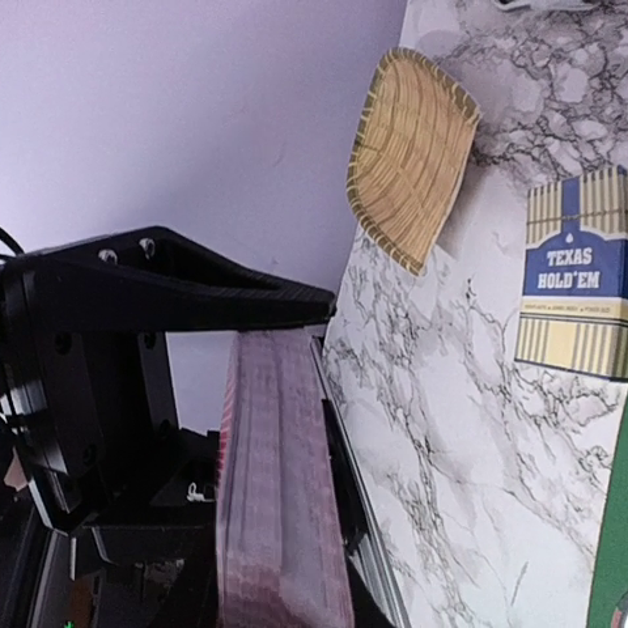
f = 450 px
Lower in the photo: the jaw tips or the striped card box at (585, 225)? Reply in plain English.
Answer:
In the photo, the jaw tips appear lower than the striped card box at (585, 225).
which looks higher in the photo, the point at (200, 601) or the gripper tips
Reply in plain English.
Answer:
In the photo, the gripper tips appear higher than the point at (200, 601).
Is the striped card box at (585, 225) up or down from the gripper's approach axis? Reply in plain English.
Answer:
Move up.
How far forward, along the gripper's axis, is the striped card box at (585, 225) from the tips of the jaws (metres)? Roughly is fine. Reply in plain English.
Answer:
0.10 meters or so.
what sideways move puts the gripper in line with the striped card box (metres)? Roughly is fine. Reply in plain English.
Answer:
0.14 meters right, approximately.
